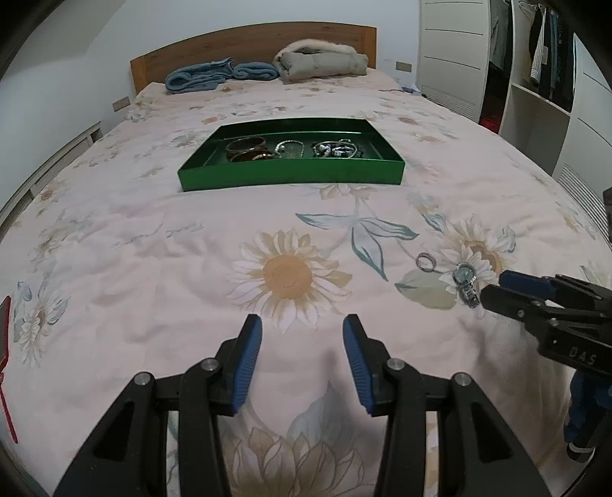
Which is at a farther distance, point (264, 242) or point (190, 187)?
point (190, 187)

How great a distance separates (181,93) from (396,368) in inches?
60.63

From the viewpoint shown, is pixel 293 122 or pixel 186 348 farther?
pixel 293 122

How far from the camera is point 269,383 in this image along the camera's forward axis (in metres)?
0.133

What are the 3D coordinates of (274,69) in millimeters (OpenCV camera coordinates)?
(-174, -1131, 1066)

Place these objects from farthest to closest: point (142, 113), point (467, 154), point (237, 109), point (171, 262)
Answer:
point (142, 113), point (237, 109), point (467, 154), point (171, 262)

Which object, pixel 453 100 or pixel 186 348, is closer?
pixel 186 348

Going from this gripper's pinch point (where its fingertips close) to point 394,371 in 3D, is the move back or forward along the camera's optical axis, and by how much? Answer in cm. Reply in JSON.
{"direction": "back", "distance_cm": 5.9}

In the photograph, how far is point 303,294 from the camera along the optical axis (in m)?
0.178

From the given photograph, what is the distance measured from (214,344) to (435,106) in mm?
1159

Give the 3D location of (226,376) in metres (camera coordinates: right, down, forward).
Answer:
(-0.027, 0.042, 0.073)

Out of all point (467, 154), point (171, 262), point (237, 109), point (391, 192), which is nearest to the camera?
point (171, 262)

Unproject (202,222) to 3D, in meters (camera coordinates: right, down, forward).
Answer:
(-0.110, -0.038, 0.239)

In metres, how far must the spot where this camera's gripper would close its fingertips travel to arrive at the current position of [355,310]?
0.053

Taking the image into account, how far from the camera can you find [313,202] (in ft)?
0.829

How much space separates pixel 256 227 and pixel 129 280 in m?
0.146

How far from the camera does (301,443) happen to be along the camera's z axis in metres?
0.106

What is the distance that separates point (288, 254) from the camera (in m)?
0.205

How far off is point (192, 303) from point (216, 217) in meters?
0.107

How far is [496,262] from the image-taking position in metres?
0.187

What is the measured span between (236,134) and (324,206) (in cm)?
31.2

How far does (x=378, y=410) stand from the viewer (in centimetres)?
6.4

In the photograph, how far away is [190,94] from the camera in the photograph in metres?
0.984

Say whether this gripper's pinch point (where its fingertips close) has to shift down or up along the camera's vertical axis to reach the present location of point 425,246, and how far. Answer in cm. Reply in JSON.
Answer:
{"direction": "up", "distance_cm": 4.6}

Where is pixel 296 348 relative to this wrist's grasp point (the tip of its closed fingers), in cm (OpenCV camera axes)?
(-0.4, 2.6, 1.8)

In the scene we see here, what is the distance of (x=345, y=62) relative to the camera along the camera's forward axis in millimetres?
980

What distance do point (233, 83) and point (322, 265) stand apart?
1.390 meters
